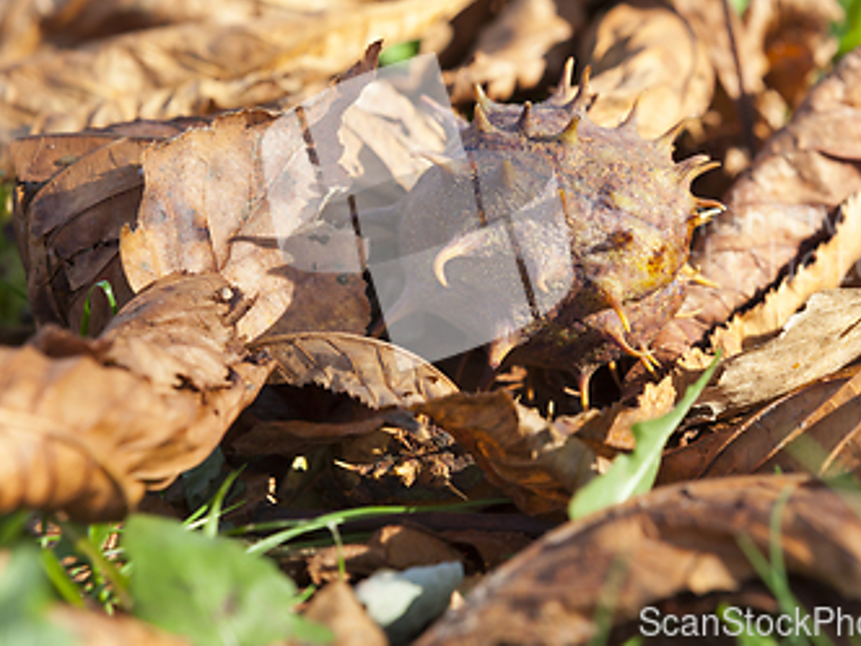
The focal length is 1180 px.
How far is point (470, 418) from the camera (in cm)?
16.8
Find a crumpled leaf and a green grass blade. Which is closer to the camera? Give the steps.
Crumpled leaf: pixel (859, 136), depth ≈ 22.8 cm
Green grass blade: pixel (636, 460), depth ≈ 16.3 cm
Compare the depths: 16.3 < 22.8
Closer to the camera: green grass blade
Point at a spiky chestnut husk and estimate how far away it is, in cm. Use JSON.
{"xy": [551, 234], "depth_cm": 17.4}
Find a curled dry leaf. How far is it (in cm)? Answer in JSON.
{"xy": [216, 60], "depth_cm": 26.2}
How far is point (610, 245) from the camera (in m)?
0.17
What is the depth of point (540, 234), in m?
0.17
